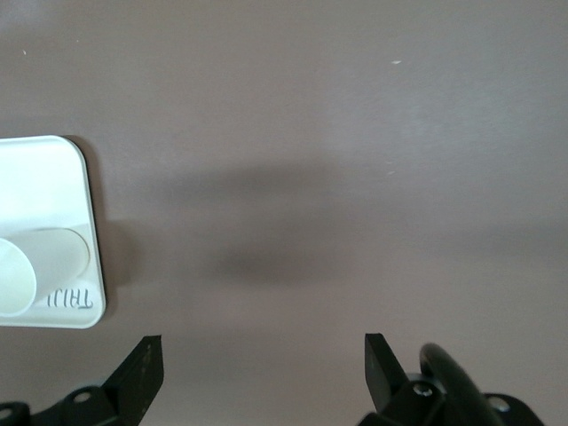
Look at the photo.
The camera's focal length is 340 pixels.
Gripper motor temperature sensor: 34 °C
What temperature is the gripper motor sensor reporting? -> The gripper motor sensor reports 34 °C.
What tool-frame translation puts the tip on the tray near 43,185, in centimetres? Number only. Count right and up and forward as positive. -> [-25.8, +6.6, +22.9]
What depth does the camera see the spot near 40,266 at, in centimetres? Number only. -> 31.9
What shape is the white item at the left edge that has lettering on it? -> Rectangular with rounded corners
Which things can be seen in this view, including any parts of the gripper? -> White tray, white cup-like cylinder, black gripper fingers, greyish-brown surface
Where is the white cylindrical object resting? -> On the white tray
